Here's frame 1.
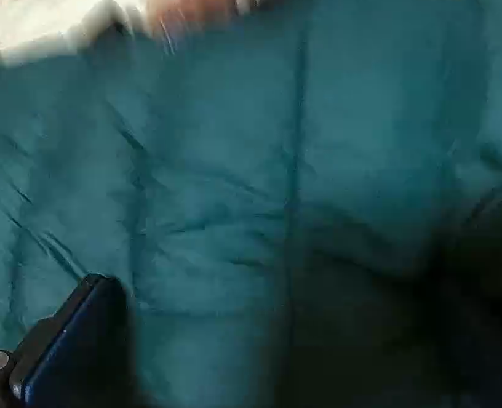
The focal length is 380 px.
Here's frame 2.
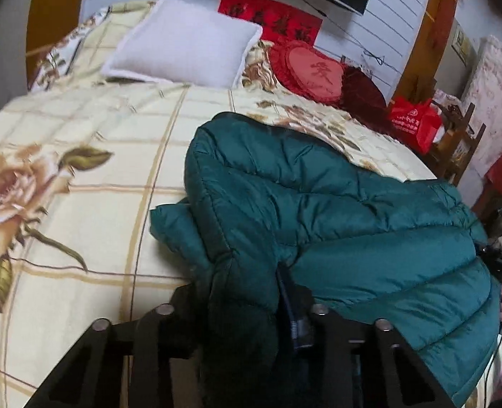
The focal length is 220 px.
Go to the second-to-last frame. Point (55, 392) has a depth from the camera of 7.2 cm.
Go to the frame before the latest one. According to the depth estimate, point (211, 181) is 14.6 cm from the camera.
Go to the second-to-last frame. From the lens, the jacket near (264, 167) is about 14.2 cm away.
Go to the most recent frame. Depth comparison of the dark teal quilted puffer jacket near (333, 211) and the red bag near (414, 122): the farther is the red bag.
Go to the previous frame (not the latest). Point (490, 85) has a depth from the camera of 12.0 cm.
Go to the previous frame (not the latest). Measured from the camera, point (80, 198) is 15.3 cm away.
